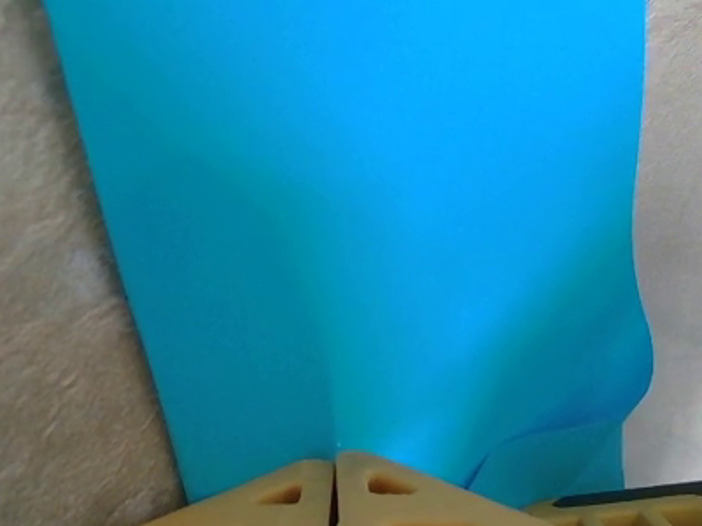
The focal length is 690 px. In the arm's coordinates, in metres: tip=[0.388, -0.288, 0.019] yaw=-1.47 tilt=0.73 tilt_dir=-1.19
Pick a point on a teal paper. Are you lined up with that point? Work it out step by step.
Teal paper: pixel (349, 37)
Spot straight below the gripper: (328, 482)
Gap right in the picture ≈ 0.002 m
Gap up in the picture ≈ 0.058 m
Picture right, in the arm's axes = (cos(yaw), sin(yaw)) = (cos(-1.47), sin(-1.47)) = (0.101, -0.995)
Picture up, in the arm's axes = (-sin(yaw), cos(yaw)) = (0.995, 0.101)
Move = gap right × picture right + gap up × picture up = 0.002 × (0.101, -0.995) + 0.058 × (0.995, 0.101) = (0.058, 0.004) m
Goal = tip + move = (0.388, -0.288) + (0.058, 0.004) = (0.446, -0.284) m
Distance to move = √(0.058² + 0.004²) = 0.058 m
Lined up (within 0.02 m)? 0.058 ≥ 0.02, so no
